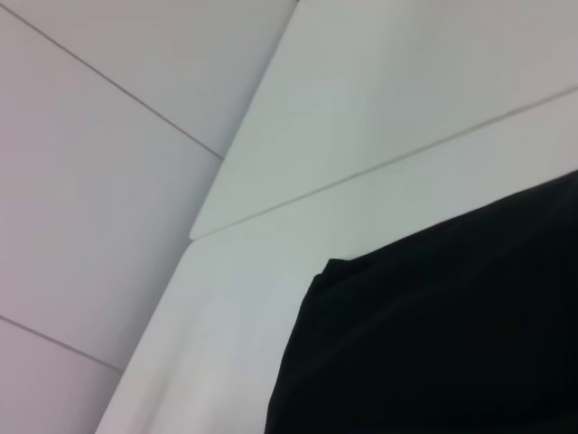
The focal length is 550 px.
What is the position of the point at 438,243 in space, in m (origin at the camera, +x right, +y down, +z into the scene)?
(0.099, 0.016, 0.378)

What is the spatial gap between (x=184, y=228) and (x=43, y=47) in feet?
1.176

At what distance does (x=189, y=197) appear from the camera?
3.192 ft

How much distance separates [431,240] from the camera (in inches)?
15.21

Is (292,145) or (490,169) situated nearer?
(490,169)

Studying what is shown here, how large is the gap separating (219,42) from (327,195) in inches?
23.27

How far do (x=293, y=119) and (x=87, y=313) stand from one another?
43.3 centimetres

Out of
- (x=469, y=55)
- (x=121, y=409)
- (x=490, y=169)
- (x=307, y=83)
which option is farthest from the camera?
(x=307, y=83)

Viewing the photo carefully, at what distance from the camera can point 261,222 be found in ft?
2.252

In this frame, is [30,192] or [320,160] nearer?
[320,160]

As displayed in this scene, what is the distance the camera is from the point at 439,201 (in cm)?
42.8

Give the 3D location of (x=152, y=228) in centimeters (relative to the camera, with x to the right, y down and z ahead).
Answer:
(-24.0, 1.4, 92.6)

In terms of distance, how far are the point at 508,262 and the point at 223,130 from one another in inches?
30.86

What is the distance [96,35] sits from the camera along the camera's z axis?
909 millimetres

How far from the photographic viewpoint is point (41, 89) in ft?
2.785

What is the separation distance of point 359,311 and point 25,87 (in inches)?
27.05

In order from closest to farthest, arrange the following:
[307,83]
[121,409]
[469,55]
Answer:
[469,55] → [121,409] → [307,83]

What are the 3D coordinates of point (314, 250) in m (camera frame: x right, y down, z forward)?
(0.020, 0.031, 0.539)

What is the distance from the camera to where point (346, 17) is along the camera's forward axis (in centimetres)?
86.4

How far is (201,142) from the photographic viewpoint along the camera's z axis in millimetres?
1004

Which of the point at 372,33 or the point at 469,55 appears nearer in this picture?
the point at 469,55

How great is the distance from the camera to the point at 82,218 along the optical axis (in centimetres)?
86.1

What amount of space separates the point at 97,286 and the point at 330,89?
0.468 m
